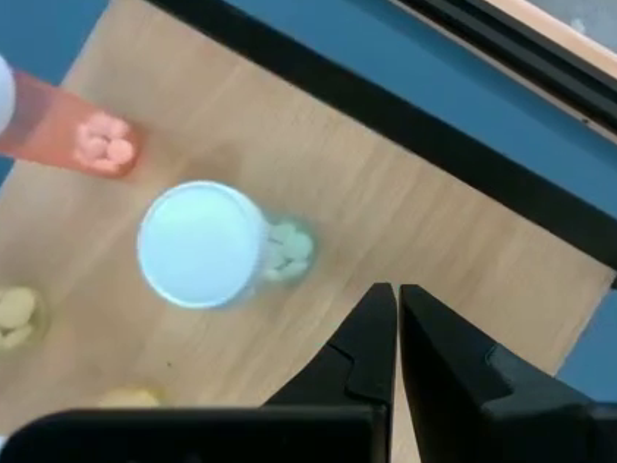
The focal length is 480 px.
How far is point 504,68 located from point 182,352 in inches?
10.17

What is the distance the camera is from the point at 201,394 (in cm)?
16.4

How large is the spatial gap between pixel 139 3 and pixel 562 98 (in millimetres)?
241

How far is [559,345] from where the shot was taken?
138 millimetres

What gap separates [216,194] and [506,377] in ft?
0.244

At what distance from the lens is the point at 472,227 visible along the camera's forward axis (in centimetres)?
14.5

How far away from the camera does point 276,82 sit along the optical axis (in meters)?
0.163

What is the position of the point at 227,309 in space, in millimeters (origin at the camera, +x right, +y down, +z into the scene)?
(-27, 26, 163)

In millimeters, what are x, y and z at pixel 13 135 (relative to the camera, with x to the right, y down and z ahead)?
(-73, -24, 125)

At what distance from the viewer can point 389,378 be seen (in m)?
0.064

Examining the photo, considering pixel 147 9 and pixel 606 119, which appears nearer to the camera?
pixel 147 9

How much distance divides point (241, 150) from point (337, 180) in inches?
1.39

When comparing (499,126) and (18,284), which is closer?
(18,284)

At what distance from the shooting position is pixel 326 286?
0.511ft

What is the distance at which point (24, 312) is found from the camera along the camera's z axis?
171 millimetres

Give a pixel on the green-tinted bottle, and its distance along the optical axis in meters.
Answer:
(202, 243), 0.111 meters

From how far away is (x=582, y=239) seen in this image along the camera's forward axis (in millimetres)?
113
